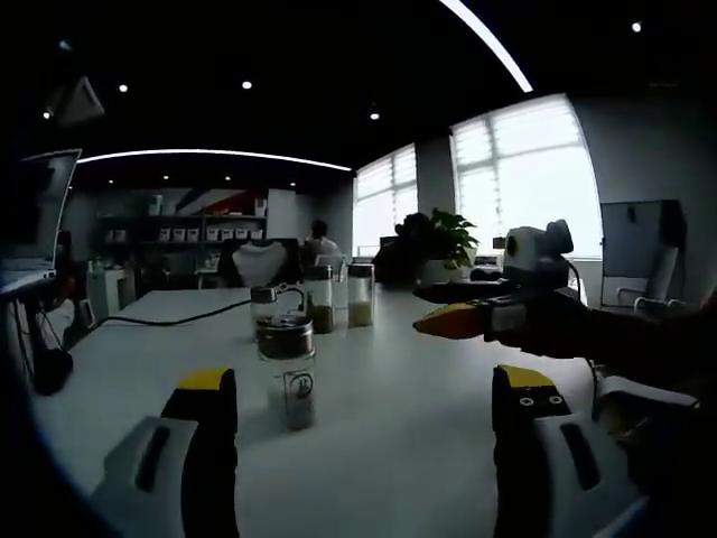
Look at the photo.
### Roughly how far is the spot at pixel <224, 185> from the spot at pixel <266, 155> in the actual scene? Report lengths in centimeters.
It's about 186.9 centimetres.

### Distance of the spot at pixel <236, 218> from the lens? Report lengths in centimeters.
Somewhere near 433.3 centimetres.

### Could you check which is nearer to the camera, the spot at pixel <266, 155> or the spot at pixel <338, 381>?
The spot at pixel <338, 381> is nearer the lens.

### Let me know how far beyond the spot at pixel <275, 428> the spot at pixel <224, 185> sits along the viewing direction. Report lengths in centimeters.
The spot at pixel <224, 185> sits 412.6 centimetres further back.

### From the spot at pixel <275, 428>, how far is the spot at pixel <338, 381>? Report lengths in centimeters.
Somewhere around 10.1 centimetres.

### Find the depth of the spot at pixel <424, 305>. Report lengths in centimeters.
Roughly 66.4 centimetres from the viewpoint.

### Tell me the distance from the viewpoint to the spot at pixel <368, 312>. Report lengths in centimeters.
Roughly 45.8 centimetres from the viewpoint.

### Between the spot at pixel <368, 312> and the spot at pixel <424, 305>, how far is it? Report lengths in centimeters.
That's roughly 26.4 centimetres.

